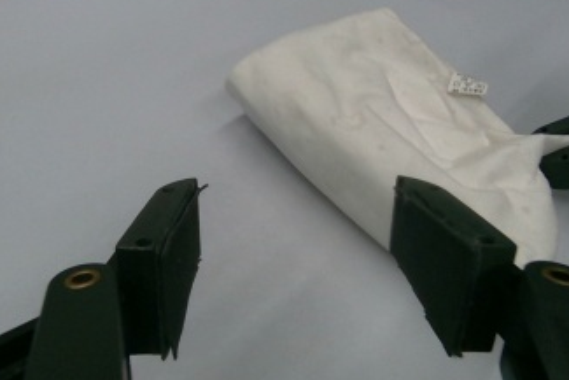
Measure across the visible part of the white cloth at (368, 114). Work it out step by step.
Physical span ≈ 15.9 cm
Edge pixels: (267, 45), (555, 244)
Span in pixels = √((555 − 267)² + (244 − 45)²) = 350 px
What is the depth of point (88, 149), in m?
0.218
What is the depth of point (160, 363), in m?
0.146
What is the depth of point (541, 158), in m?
0.192
